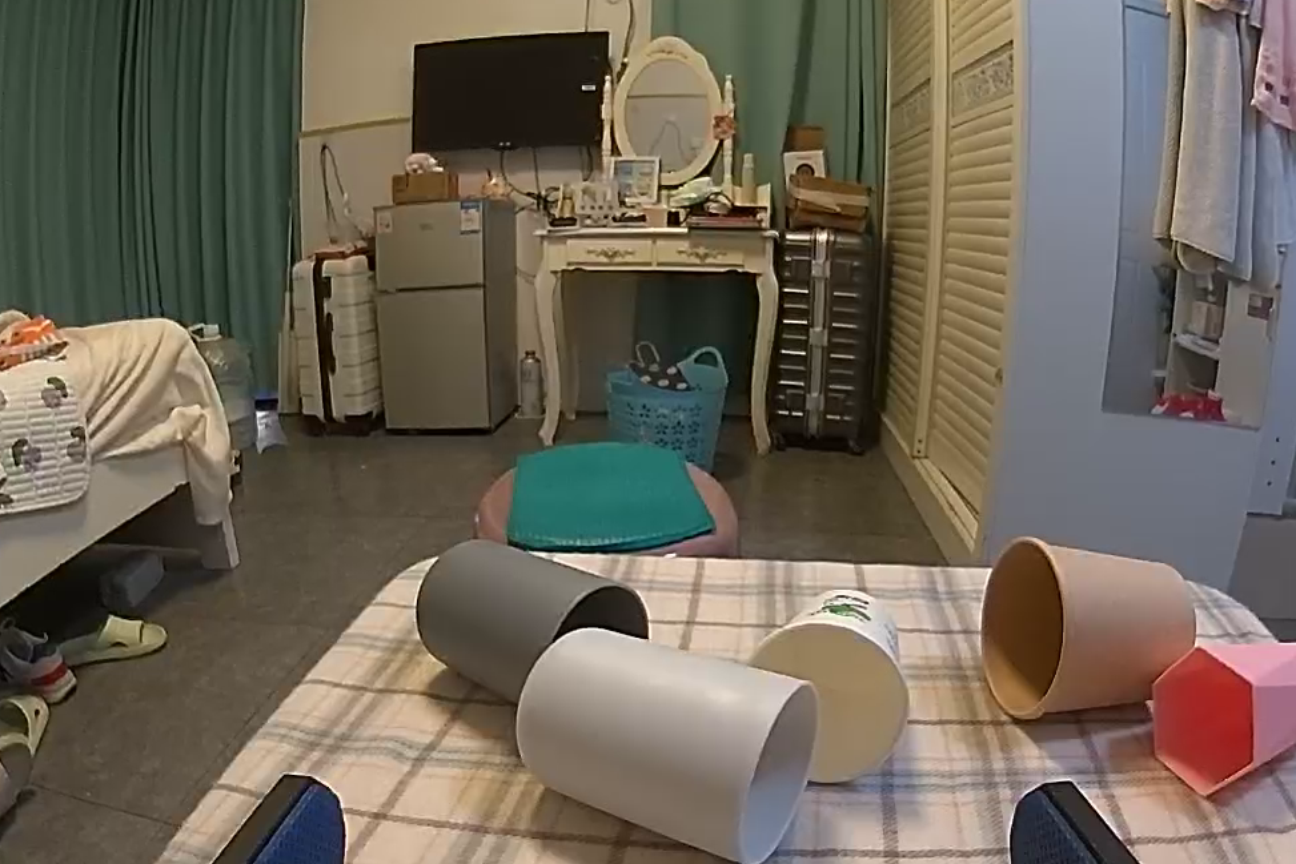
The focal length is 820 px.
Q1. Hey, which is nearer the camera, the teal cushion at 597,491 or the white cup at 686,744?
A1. white cup

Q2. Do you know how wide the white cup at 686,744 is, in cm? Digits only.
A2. 6.5

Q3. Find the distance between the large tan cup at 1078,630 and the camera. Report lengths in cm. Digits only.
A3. 33.2

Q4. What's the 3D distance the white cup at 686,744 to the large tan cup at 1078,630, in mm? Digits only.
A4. 188

